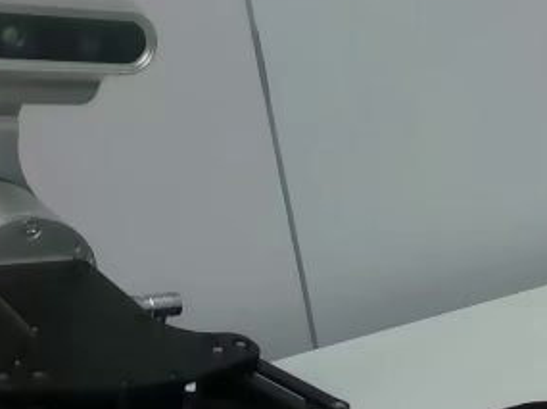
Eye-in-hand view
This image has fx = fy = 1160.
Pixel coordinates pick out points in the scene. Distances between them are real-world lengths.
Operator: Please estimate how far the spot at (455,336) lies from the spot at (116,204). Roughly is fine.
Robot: 26 cm.
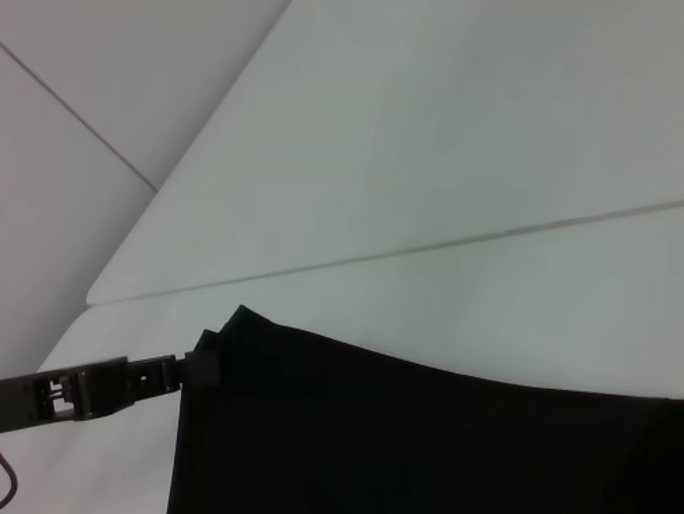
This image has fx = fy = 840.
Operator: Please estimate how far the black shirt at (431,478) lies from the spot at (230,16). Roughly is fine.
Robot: 81 cm.
